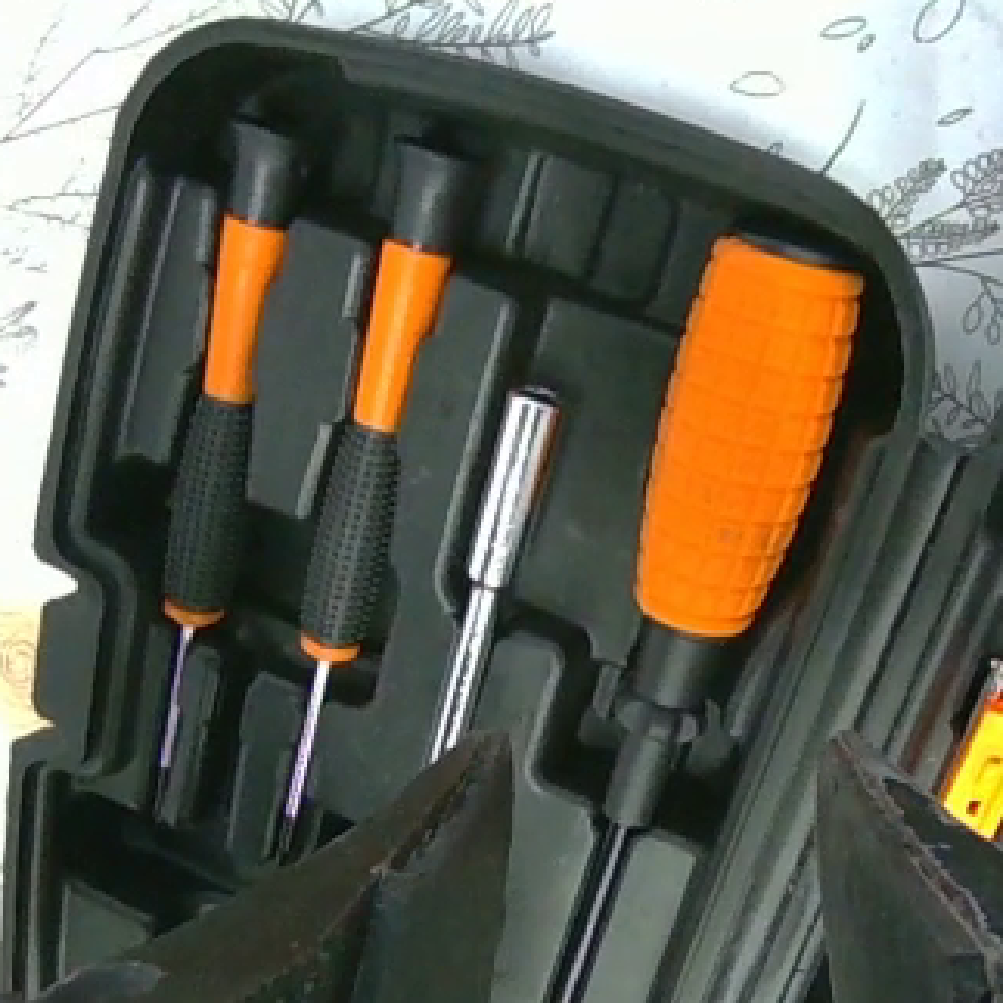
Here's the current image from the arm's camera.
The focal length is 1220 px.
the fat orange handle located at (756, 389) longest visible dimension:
2.4 inches
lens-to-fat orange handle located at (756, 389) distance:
7.1 inches
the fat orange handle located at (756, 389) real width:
1.0 inches
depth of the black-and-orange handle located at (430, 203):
7.7 inches
